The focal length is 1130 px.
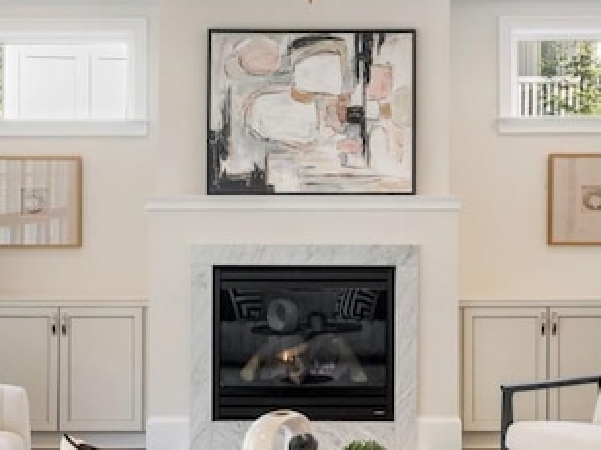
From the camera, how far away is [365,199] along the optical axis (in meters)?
6.31

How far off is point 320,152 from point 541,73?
1621 mm

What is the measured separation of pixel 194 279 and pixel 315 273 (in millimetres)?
676

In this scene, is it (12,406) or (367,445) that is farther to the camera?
(12,406)

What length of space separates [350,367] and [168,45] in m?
2.09

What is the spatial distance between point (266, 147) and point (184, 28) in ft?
2.71

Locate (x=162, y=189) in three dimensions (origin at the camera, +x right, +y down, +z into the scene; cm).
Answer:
(-78, -20, 641)

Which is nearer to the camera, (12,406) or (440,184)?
(12,406)

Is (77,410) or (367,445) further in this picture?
(77,410)

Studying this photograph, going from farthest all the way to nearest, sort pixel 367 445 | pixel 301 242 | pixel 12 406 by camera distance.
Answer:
pixel 301 242 → pixel 12 406 → pixel 367 445

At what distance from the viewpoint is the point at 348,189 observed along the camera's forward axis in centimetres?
635

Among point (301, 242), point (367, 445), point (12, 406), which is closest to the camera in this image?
point (367, 445)

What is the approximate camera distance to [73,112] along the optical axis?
702 cm

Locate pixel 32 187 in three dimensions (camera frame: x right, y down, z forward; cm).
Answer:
(-164, -23, 692)

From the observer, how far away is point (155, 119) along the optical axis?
22.8ft

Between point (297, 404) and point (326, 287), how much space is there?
2.22 feet

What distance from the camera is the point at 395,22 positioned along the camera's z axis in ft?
21.1

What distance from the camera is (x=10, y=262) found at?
22.7ft

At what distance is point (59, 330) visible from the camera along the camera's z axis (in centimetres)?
643

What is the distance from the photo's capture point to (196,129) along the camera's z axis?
6420 mm

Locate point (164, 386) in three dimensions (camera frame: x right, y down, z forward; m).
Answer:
(-0.76, 0.91, 6.33)

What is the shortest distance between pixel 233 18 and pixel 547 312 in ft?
8.07

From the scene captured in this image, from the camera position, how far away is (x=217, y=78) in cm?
637
